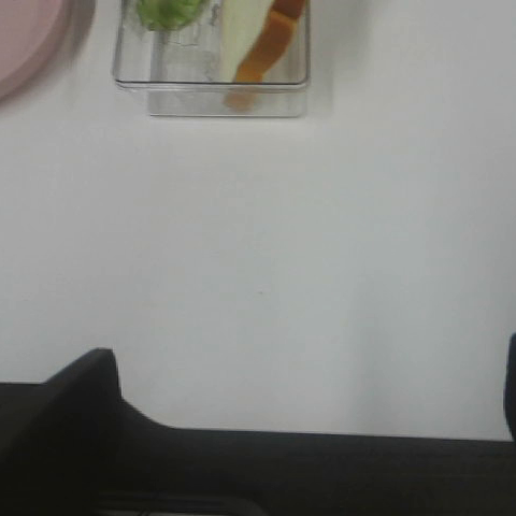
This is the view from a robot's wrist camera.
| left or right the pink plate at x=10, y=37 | left |
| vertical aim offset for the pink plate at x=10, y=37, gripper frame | up: 7 cm |
